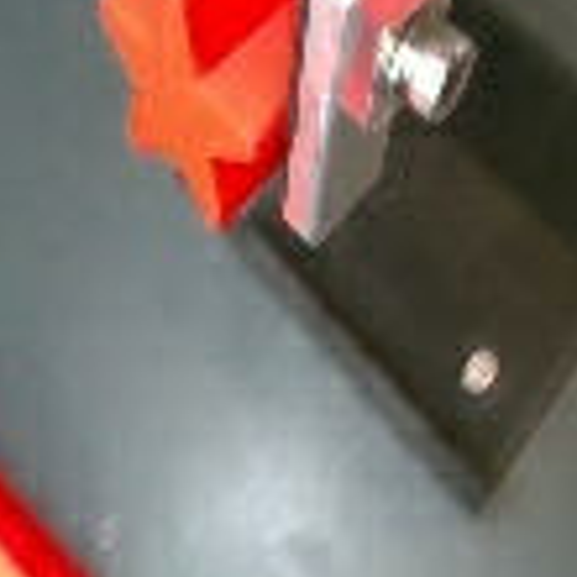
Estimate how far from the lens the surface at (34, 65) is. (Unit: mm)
approx. 363 mm
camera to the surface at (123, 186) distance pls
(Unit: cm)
approx. 34.6 cm
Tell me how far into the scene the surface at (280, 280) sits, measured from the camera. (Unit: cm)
approx. 26.9 cm
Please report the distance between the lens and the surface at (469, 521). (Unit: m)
approx. 0.302 m
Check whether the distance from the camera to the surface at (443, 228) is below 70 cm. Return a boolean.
true
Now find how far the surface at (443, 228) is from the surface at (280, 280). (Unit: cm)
approx. 7.5 cm
